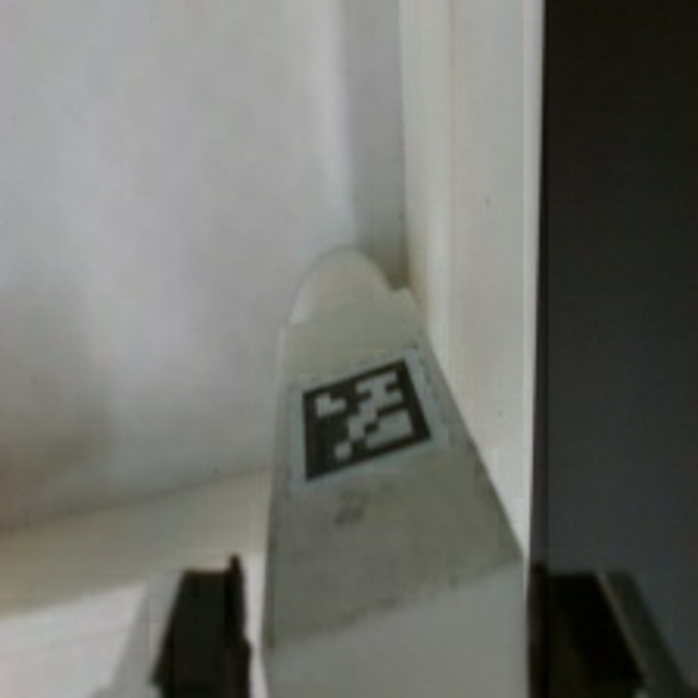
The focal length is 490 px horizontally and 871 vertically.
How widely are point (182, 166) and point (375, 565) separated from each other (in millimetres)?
94

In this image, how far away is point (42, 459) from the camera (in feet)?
0.462

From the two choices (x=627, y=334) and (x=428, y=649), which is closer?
(x=428, y=649)

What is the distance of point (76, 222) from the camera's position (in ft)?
0.429

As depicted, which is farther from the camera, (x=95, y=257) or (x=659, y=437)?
(x=659, y=437)

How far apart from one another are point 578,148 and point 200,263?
0.110 m

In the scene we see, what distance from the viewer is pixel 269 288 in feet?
0.460

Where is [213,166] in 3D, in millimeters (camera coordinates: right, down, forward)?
(-38, -27, 132)

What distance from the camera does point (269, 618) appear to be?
0.201 ft

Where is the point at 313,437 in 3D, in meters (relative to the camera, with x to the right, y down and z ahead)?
(-0.007, 0.009, 0.084)

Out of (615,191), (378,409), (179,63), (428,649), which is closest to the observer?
(428,649)

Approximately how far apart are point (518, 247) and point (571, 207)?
41 mm

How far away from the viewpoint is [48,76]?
124 mm

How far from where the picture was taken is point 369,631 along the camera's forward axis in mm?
59

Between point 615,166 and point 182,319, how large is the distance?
0.129 metres

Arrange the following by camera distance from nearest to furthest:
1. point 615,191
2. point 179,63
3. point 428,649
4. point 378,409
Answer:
point 428,649 < point 378,409 < point 179,63 < point 615,191

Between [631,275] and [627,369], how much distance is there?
0.70 inches

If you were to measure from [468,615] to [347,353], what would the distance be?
48 mm

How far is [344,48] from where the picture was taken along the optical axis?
13.0 cm

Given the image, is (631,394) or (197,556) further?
(631,394)

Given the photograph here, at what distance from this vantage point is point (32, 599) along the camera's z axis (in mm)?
124

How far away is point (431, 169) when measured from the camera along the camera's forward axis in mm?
112

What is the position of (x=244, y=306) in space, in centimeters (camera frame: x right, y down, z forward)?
(-3.1, -0.6, 14.0)
